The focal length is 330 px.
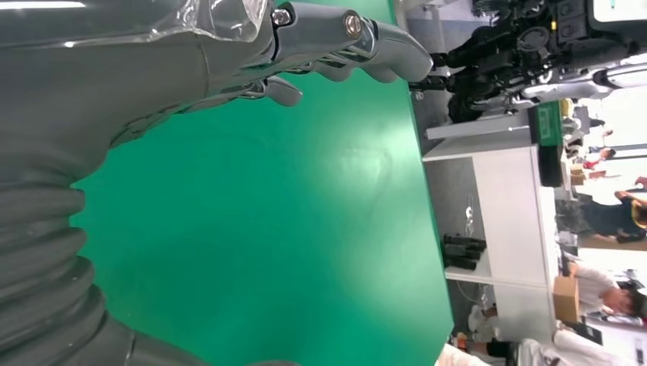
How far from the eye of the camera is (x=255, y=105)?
34.6 centimetres
